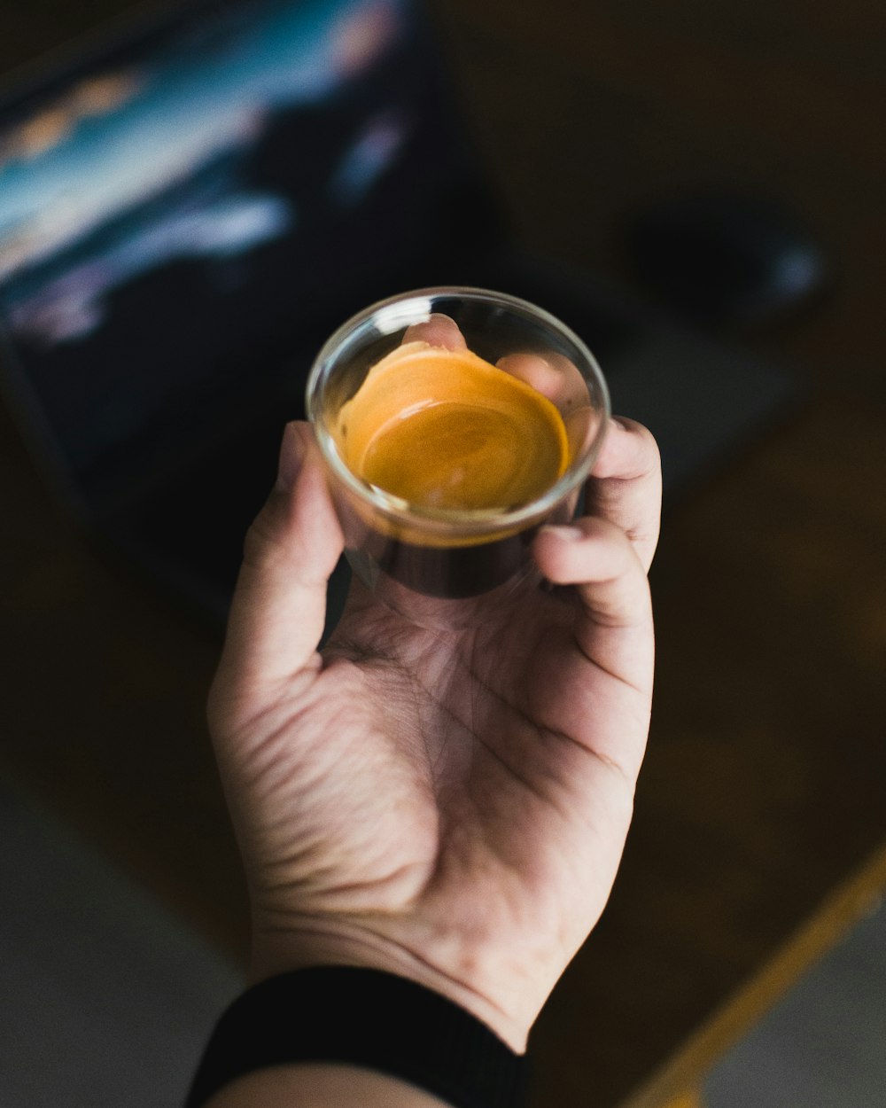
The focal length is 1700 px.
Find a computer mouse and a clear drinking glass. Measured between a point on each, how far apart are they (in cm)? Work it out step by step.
Computer mouse: at (726, 255), depth ≈ 68.7 cm
Clear drinking glass: at (455, 536), depth ≈ 38.3 cm
Offset across the image ≈ 16.2 cm
Depth offset = 68.7 - 38.3 = 30.4 cm
Distance = √(offset across the image² + depth offset²) = √(16.2² + 30.4²) = 34.4 cm
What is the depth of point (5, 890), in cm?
85.1
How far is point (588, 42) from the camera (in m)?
0.843
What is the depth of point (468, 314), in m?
0.419
